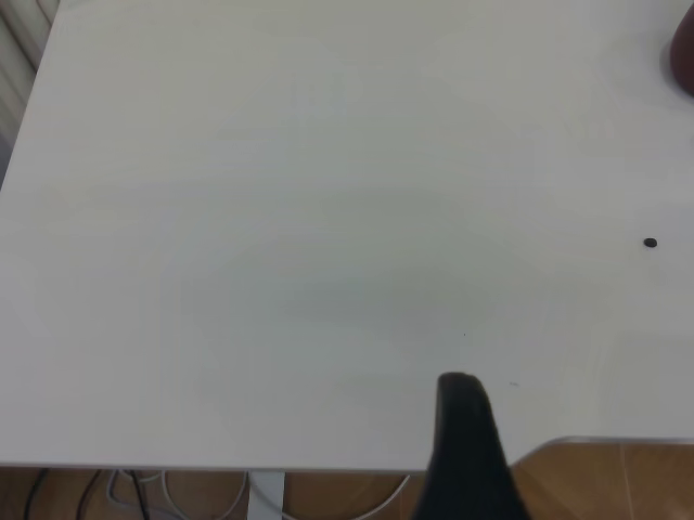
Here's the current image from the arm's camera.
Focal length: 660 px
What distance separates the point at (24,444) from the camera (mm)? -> roughly 466 mm
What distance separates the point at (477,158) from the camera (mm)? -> roughly 557 mm
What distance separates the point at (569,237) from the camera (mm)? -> roughly 519 mm
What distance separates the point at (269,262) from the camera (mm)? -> roughly 521 mm
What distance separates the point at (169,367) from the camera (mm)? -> roughly 485 mm
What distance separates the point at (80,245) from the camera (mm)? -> roughly 535 mm
